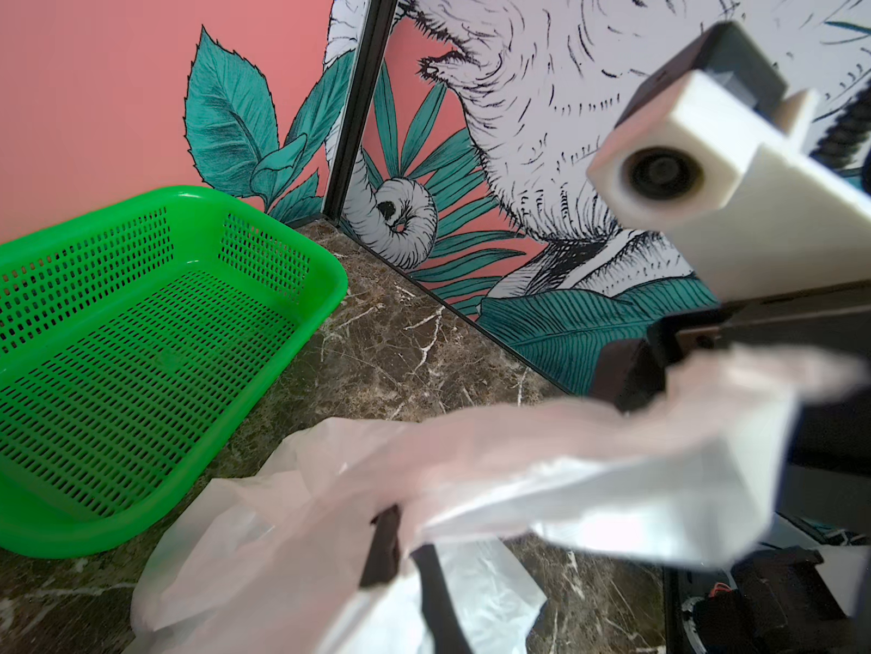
**Please say distance from gripper finger tip until the green perforated basket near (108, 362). I need it in mm. Leave out the unit.**
419

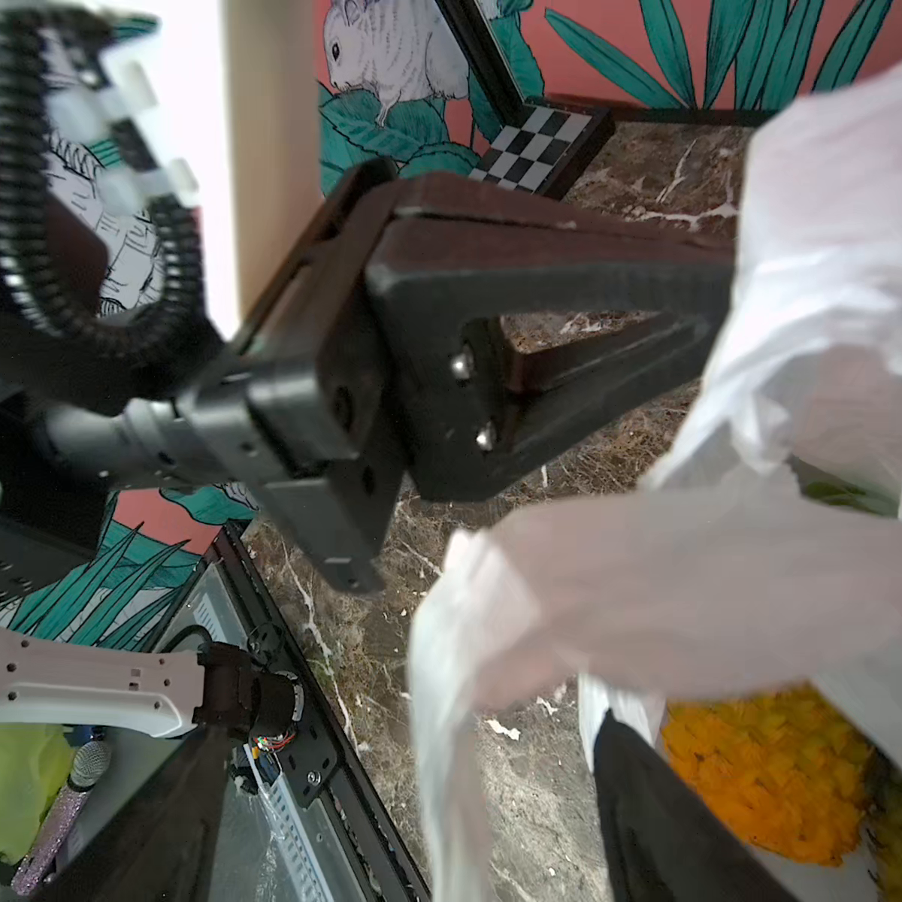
**Please say distance from gripper finger tip until the pineapple near (771, 773). I need it in mm. Leave out the unit.**
280

